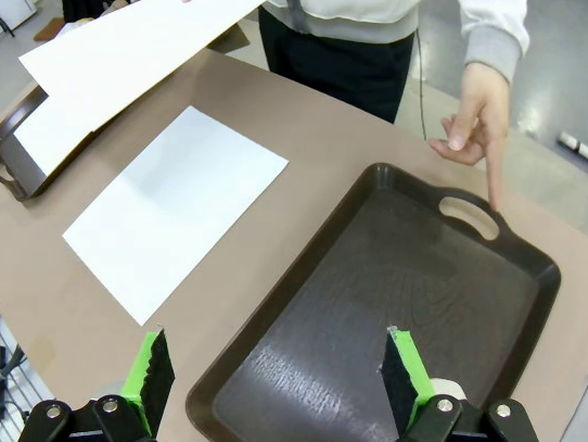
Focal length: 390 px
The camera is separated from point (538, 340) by 36.3 centimetres.
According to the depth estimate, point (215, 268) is 47.8 centimetres from the camera.
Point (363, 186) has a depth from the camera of 48.6 centimetres.
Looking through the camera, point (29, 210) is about 56.3 centimetres away.
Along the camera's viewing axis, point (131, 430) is 8.2 centimetres out.
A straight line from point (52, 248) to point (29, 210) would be 10.9 centimetres long.
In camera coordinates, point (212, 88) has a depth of 63.4 centimetres.
